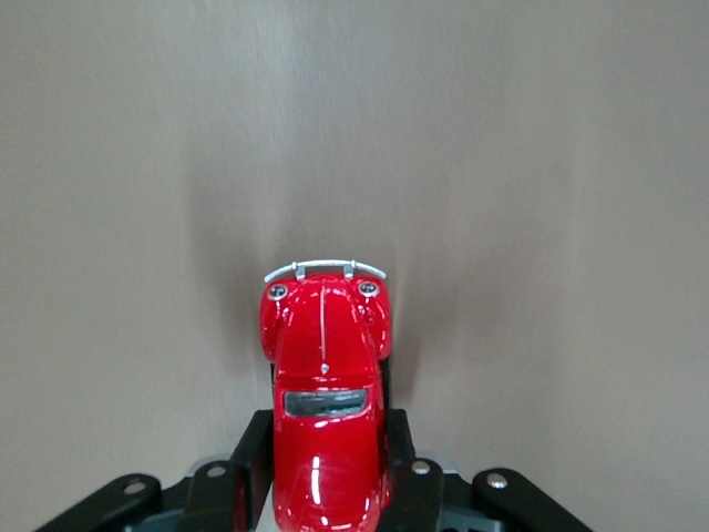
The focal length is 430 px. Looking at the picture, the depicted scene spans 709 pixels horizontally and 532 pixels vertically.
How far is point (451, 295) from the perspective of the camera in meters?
0.159

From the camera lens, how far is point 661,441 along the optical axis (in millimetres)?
171

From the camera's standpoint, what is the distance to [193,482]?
0.112 m

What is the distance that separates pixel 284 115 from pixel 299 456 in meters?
0.111

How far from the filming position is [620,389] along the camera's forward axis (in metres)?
0.167

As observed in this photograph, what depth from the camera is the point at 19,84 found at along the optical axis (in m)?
0.143

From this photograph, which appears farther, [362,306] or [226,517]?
[362,306]

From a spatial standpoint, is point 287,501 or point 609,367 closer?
point 287,501

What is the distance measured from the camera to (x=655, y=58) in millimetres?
150

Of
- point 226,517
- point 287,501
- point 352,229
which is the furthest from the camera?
point 352,229

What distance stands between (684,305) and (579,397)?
5.3cm

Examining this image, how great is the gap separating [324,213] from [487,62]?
77 millimetres

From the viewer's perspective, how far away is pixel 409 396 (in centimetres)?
16.4

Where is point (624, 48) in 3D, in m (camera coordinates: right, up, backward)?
(0.093, 0.078, -0.149)

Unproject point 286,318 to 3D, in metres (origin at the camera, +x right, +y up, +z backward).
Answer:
(-0.023, -0.015, -0.138)

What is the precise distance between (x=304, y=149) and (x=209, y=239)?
0.046m

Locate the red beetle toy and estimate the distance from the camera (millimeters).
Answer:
(325,411), 131 millimeters

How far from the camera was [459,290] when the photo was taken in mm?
159
